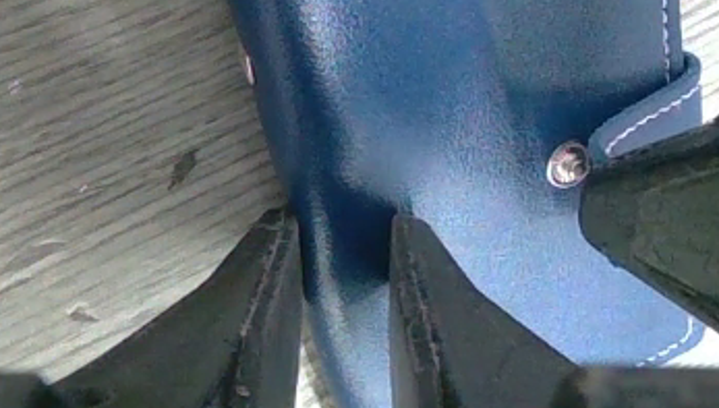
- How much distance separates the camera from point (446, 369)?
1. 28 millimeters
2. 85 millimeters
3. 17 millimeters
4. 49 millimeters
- 2.
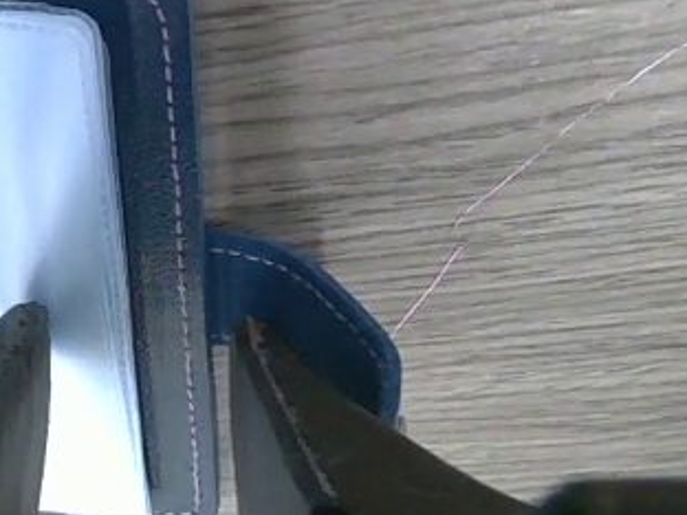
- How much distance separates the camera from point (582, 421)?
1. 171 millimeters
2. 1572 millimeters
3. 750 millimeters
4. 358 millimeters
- 1.
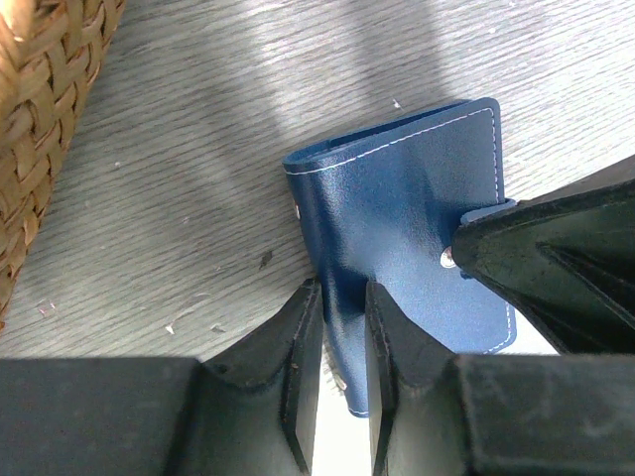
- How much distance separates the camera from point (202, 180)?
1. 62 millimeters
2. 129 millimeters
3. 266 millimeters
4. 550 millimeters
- 2.
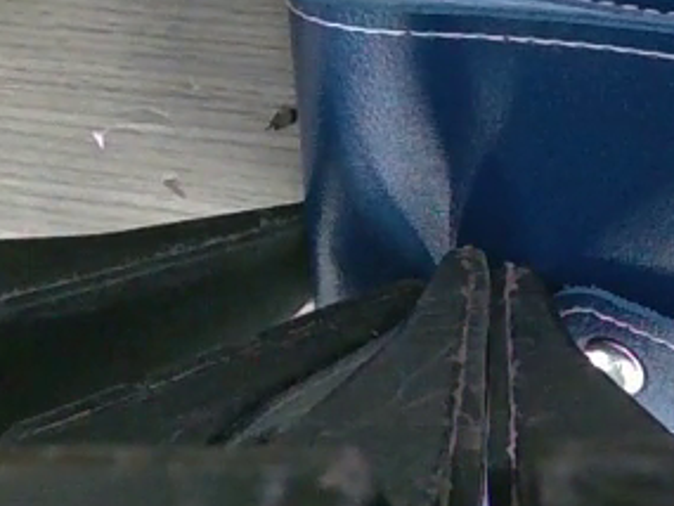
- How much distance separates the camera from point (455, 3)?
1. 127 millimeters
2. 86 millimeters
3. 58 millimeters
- 1.
